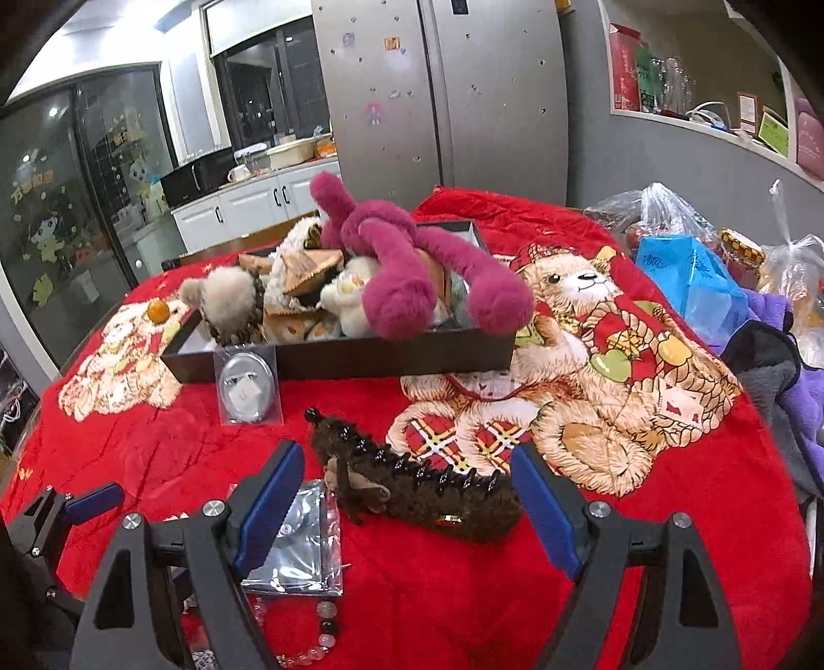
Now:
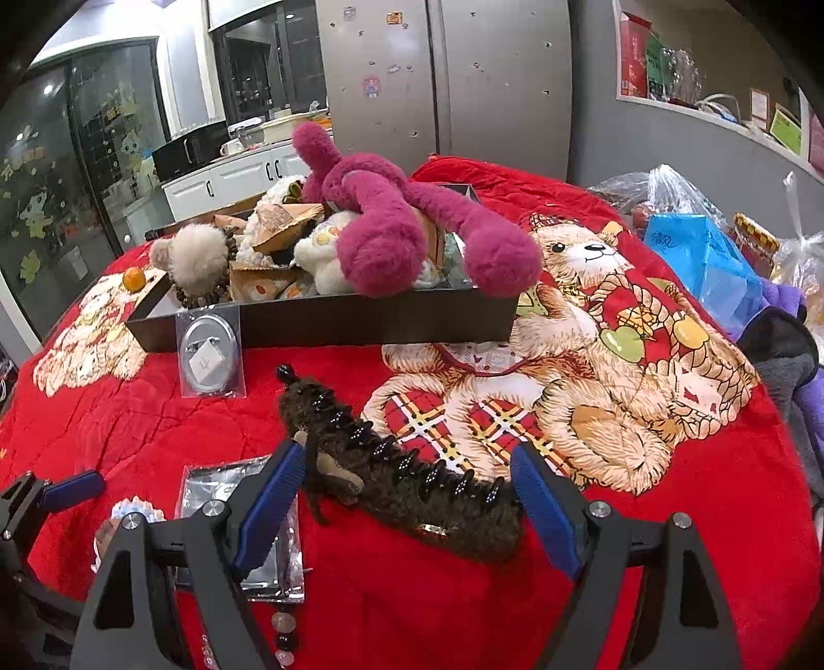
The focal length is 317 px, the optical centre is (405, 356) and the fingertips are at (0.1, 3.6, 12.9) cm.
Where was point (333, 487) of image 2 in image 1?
[365, 498]
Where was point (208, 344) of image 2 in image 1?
[247, 379]
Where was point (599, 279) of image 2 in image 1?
[591, 307]
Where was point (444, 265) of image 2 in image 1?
[451, 302]
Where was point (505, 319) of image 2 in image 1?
[505, 352]
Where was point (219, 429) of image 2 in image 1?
[260, 452]
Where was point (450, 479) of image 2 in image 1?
[458, 477]
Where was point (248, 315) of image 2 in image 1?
[283, 354]
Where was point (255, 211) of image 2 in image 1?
[278, 253]
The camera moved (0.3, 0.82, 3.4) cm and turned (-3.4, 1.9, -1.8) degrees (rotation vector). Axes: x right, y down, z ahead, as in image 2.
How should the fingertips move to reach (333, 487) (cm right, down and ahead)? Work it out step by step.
In image 1: (365, 498)
Lens distortion: too large to triangulate
Depth ≈ 12.4 cm
Right of the camera ≈ -3.0 cm
Down from the camera ≈ 5.5 cm
Offset = (right, down, depth) − fingertips = (-3.0, 5.5, 12.4) − (0.1, 3.6, 12.9) = (-3.1, 1.9, -0.5) cm
Between the fingers? maybe
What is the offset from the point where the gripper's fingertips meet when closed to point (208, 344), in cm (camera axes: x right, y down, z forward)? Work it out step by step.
In image 1: (247, 379)
Lens distortion: too large to triangulate
Depth ≈ 18.1 cm
Right of the camera ≈ -13.1 cm
Down from the camera ≈ -0.8 cm
Offset = (right, down, depth) − fingertips = (-13.1, -0.8, 18.1) − (0.1, 3.6, 12.9) = (-13.2, -4.4, 5.2) cm
Between the fingers? no
